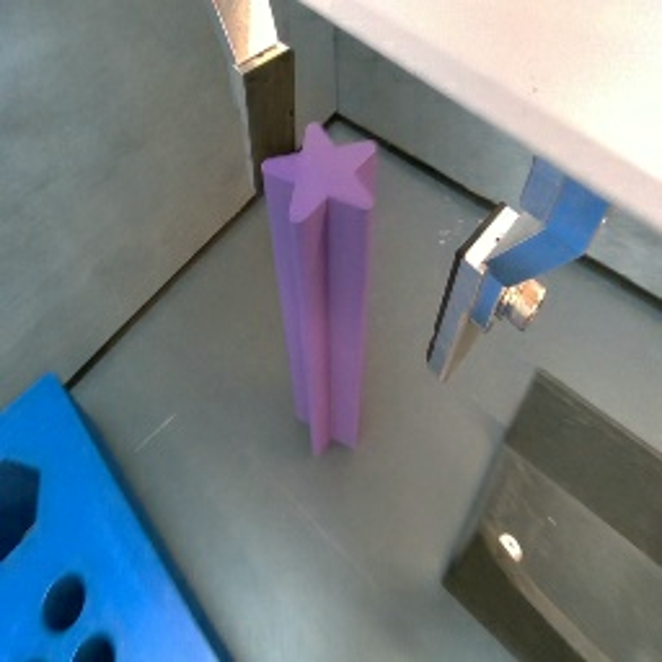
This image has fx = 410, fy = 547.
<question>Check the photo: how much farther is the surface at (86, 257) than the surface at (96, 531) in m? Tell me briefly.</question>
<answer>by 0.093 meters</answer>
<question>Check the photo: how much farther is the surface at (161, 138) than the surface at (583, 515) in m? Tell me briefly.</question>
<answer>by 0.083 meters</answer>
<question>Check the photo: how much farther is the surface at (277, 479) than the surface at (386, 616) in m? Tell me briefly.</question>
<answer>by 0.035 meters</answer>
